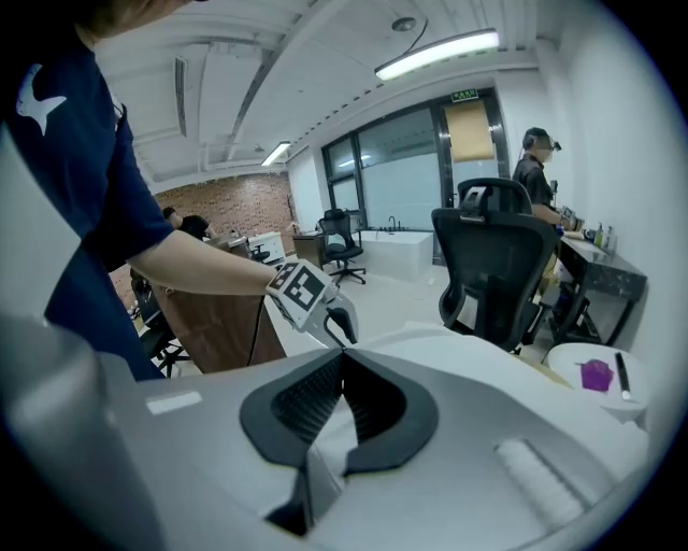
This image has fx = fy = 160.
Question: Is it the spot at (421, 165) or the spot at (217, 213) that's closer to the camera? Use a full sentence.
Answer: Looking at the spot at (421, 165) and the spot at (217, 213), what sits nearer the lens is the spot at (421, 165).

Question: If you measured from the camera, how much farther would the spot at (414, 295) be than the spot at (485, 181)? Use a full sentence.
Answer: Taking the spot at (485, 181) as the reference, the spot at (414, 295) is farther away by 4.9 ft.

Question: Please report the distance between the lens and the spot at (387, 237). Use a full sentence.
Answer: The range from the camera to the spot at (387, 237) is 8.2 ft.

